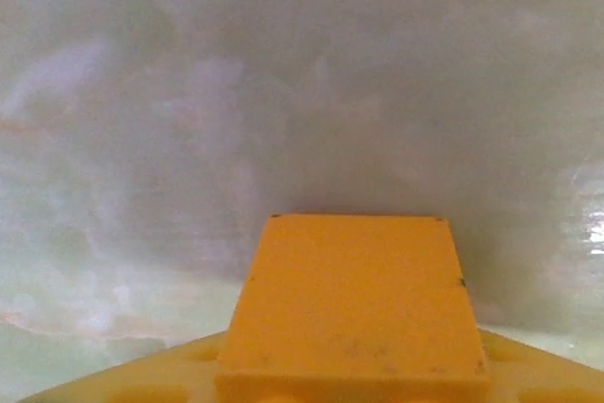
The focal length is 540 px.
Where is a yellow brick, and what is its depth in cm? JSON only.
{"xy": [352, 299], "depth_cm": 7.4}
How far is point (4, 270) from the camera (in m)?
0.12
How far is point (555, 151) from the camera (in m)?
0.09
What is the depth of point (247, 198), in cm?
10.1
